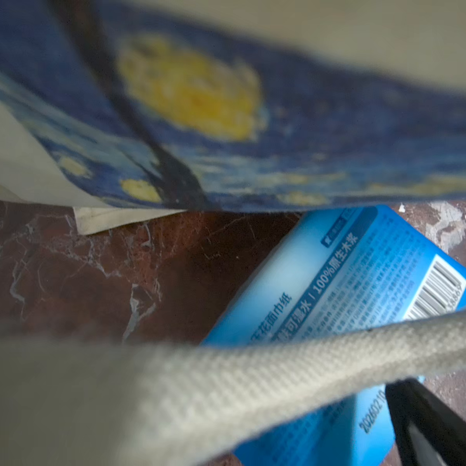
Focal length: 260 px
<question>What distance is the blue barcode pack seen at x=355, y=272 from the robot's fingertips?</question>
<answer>Approx. 6.3 cm.</answer>
